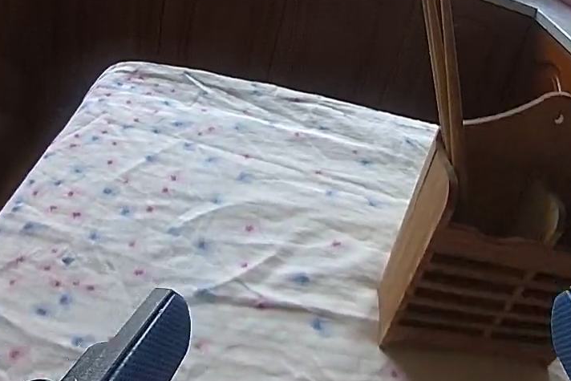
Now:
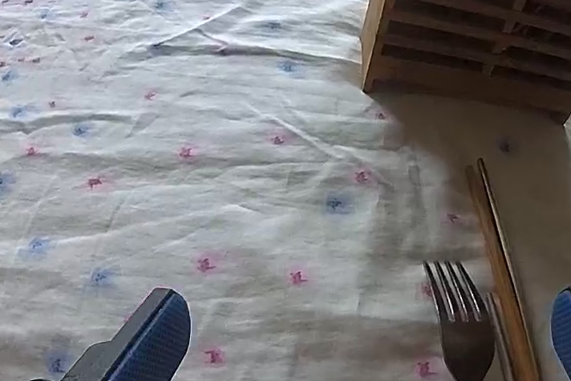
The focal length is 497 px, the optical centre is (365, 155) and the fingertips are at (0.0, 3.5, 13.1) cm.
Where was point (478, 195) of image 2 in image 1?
out of view
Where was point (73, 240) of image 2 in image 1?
out of view
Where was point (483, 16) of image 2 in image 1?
[487, 299]
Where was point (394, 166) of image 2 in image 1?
out of view
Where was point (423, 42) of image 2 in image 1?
[435, 317]
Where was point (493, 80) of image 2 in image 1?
[490, 341]
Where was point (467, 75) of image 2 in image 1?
[469, 338]
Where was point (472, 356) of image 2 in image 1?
out of view
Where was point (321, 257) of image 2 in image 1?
out of view
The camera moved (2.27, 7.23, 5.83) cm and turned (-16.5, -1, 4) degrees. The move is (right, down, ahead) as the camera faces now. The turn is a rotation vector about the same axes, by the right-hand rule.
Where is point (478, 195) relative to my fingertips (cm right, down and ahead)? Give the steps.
Match in image 1: out of view, so can't triangulate
Depth by eye ≈ 25.2 cm
Right of the camera = (x − centre x) × depth ÷ focal length = (478 − 365) × 25.2 ÷ 497 = 5.7 cm
Down from the camera = (y − centre y) × depth ÷ focal length = (195 − 155) × 25.2 ÷ 497 = 2.0 cm
From the fingertips = (right, down, depth) − fingertips = (5.7, 2.0, 25.2) − (0.0, 3.5, 13.1) = (5.7, -1.5, 12.1) cm
Would closing now pinch that exact spot? no
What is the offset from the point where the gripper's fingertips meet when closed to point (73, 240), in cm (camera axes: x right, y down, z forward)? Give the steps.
Match in image 1: out of view, so can't triangulate
Depth by eye ≈ 18.5 cm
Right of the camera ≈ -12.6 cm
Down from the camera ≈ 3.7 cm
From the fingertips = (right, down, depth) − fingertips = (-12.6, 3.7, 18.5) − (0.0, 3.5, 13.1) = (-12.6, 0.2, 5.4) cm
Would closing now pinch that exact spot? no
